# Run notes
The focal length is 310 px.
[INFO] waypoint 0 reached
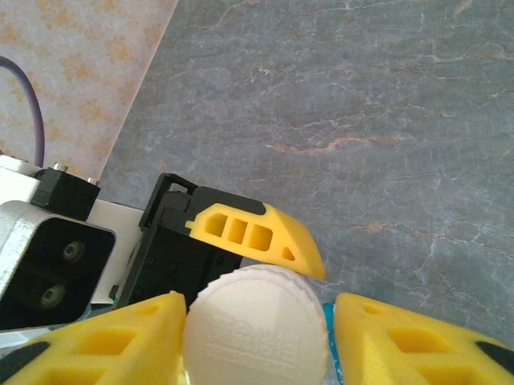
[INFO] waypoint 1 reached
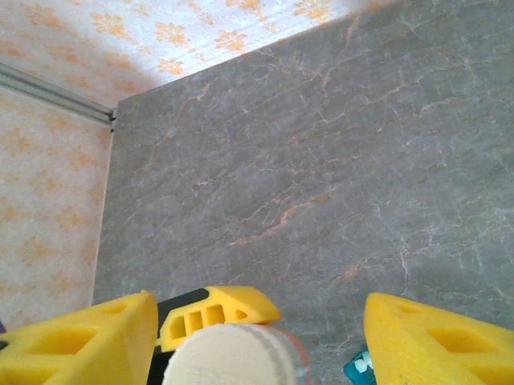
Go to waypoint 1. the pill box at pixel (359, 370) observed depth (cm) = 33.8
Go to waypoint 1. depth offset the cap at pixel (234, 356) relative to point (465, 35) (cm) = -24.6
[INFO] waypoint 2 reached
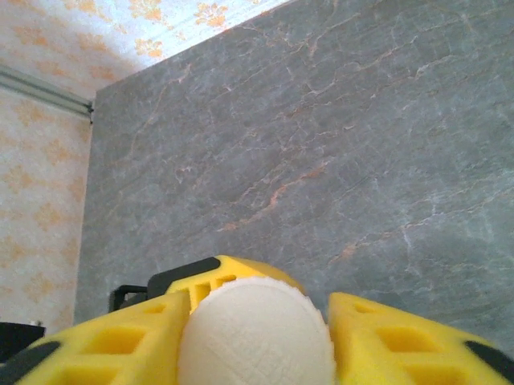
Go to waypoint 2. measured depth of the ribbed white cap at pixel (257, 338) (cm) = 7.9
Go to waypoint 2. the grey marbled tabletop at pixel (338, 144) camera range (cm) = 36.9
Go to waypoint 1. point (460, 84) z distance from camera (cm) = 34.3
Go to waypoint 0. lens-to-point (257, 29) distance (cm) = 49.3
